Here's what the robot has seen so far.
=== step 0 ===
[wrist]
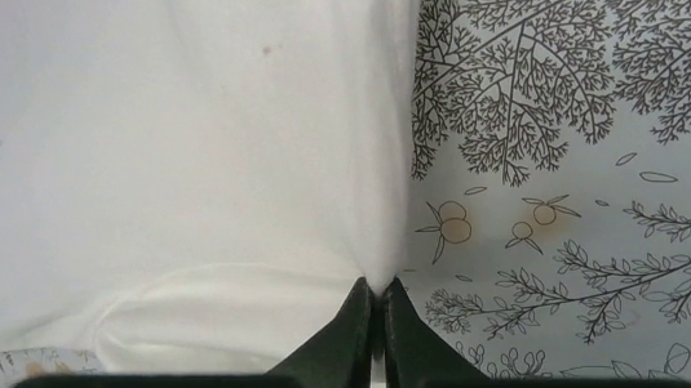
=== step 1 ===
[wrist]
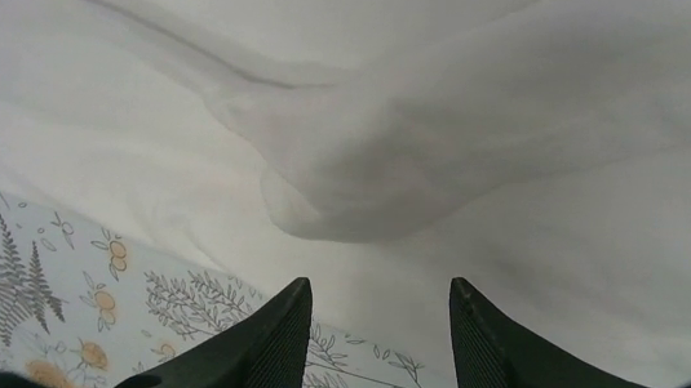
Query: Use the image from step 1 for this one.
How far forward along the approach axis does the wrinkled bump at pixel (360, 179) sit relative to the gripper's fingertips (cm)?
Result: 5.0 cm
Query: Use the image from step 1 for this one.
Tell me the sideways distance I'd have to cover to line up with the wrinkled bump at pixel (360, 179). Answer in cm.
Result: left 0.8 cm
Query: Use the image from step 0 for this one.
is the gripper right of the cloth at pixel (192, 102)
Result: yes
